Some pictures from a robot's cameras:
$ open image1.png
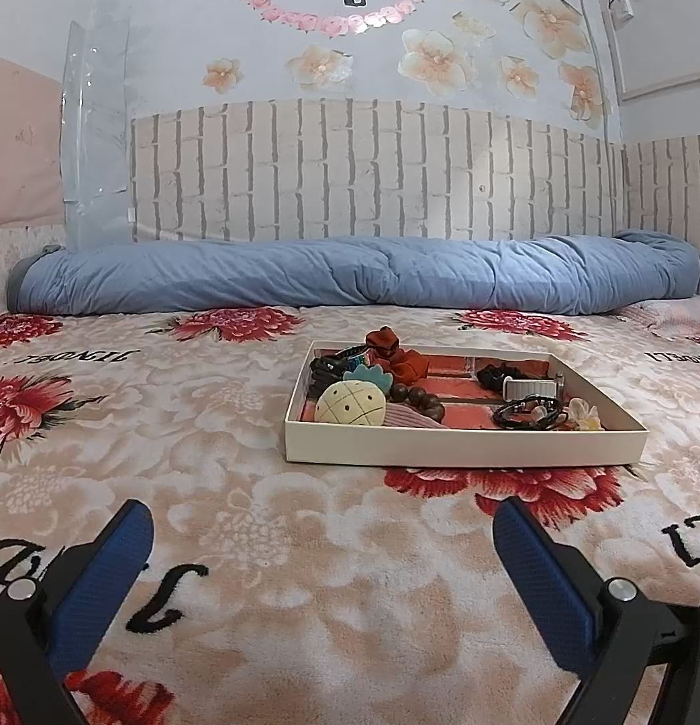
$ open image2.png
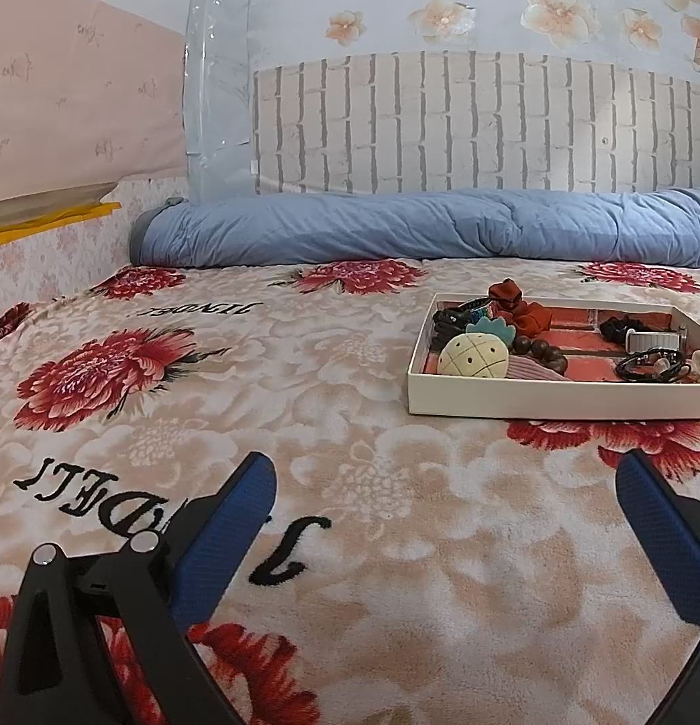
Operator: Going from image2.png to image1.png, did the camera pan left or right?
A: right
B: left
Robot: A: right
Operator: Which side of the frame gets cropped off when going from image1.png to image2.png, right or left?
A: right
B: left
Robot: A: right
